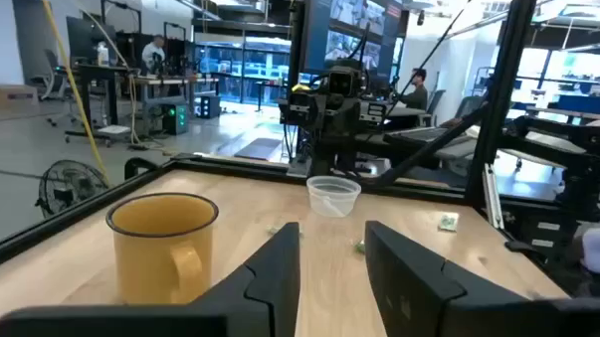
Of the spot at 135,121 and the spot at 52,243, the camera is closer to the spot at 52,243.
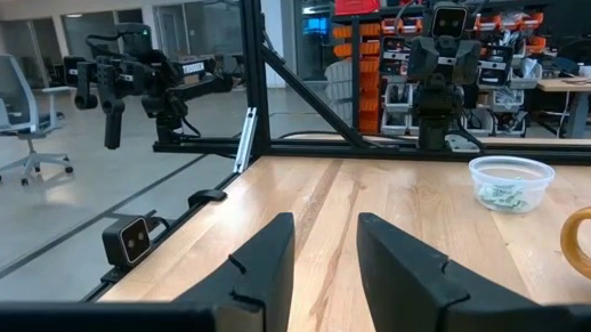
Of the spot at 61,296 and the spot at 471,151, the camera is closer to the spot at 471,151.
